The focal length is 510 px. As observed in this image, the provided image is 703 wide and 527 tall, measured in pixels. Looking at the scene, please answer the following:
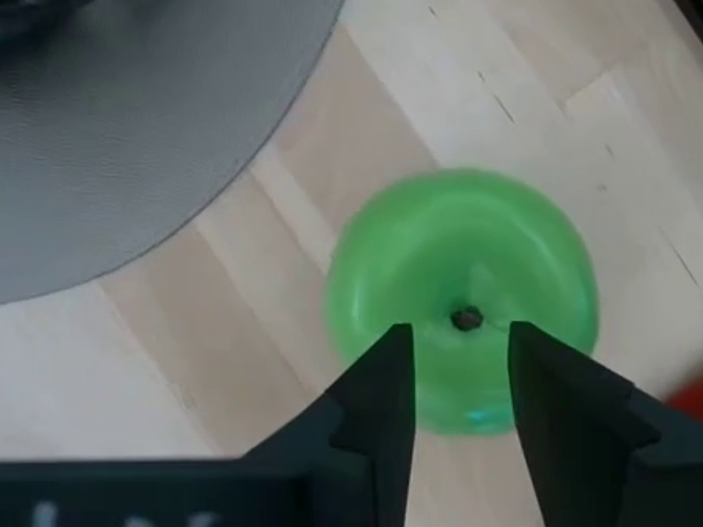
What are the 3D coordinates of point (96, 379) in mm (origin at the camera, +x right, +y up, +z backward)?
(-98, -45, -210)

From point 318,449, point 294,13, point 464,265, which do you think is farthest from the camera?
point 294,13

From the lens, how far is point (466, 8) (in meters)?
0.171

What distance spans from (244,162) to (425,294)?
8.7cm

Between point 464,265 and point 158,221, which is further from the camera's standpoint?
point 158,221

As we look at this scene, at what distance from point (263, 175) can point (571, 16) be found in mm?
120

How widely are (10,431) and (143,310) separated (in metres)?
0.078

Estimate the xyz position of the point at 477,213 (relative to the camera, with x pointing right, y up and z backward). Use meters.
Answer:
(0.037, 0.015, -0.145)

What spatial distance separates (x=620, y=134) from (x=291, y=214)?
0.117 m

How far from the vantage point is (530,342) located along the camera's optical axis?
92 millimetres

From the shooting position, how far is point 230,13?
0.192 metres

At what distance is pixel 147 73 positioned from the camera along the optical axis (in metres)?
0.200

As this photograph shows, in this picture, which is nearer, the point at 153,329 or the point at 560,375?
the point at 560,375

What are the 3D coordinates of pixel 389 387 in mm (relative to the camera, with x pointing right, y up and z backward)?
(6, -19, -77)

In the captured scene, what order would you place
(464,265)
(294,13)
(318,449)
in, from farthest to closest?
(294,13) > (464,265) > (318,449)

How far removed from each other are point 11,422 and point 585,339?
0.222 m

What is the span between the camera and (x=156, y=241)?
0.665 feet

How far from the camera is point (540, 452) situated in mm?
82

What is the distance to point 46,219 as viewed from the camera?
8.38 inches

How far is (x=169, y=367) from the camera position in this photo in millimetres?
202

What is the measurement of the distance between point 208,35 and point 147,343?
118 mm

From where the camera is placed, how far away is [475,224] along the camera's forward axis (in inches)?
5.73

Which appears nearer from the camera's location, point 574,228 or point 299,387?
point 574,228
